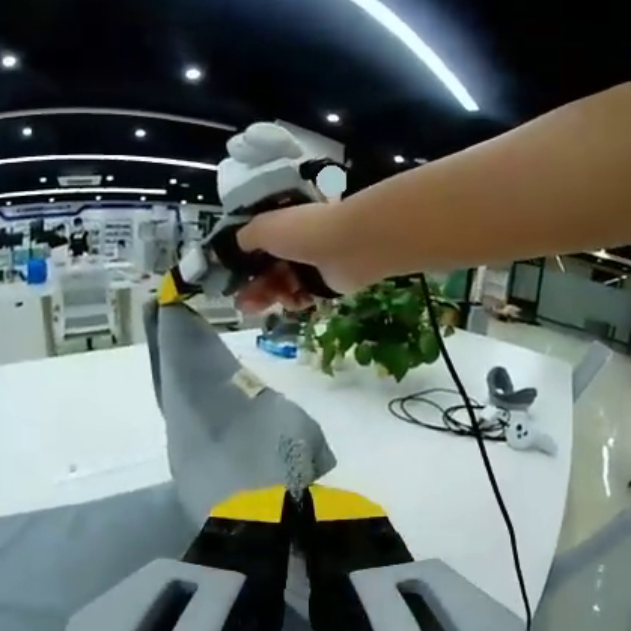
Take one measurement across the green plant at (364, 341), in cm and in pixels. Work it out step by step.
Real size ≈ 29.5 cm
Edges: (320, 359), (427, 316)
Size in pixels = √((427 - 320)² + (359 - 316)²) = 115 px
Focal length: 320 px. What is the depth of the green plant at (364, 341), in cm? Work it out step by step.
Distance = focal length · real size / size in pixels = 320 · 29.5 / 115 = 82.1 cm
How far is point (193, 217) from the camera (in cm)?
529.9
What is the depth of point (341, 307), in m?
0.863
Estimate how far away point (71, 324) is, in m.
2.019
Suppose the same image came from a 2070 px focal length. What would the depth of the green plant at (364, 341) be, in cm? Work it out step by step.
Distance = focal length · real size / size in pixels = 2070 · 29.5 / 115 = 531.0 cm
